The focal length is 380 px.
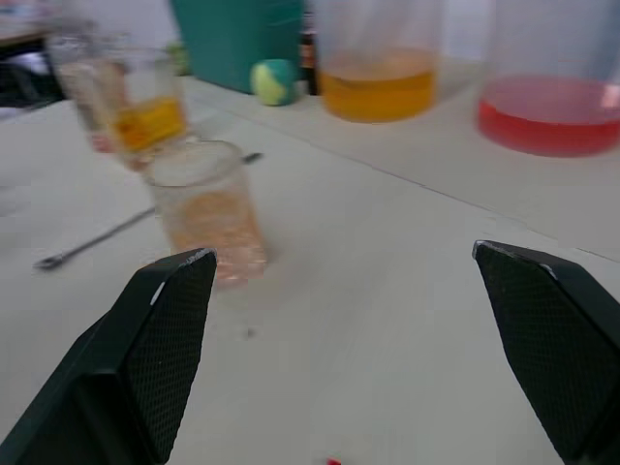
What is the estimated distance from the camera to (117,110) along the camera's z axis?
0.41 metres

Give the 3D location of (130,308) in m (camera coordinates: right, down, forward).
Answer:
(-0.031, 0.014, 0.064)

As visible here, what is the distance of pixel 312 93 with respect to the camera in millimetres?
606

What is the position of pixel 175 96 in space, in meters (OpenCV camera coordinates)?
(-0.159, -0.157, 0.449)

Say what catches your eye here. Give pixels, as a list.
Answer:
- glass (208, 207)

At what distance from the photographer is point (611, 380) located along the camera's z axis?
0.06m

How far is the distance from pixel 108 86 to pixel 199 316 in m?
0.41

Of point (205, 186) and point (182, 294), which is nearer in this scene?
point (182, 294)

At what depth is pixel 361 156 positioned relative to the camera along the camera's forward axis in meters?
0.44

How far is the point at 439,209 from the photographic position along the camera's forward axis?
346 mm

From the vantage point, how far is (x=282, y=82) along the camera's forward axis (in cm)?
55.9

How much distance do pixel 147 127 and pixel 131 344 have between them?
0.44m

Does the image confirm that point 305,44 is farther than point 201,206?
Yes

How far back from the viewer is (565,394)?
0.07 metres

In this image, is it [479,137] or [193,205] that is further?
[479,137]

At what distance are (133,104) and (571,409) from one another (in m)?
0.47

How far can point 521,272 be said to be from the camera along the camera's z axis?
0.08m

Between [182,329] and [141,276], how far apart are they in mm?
14
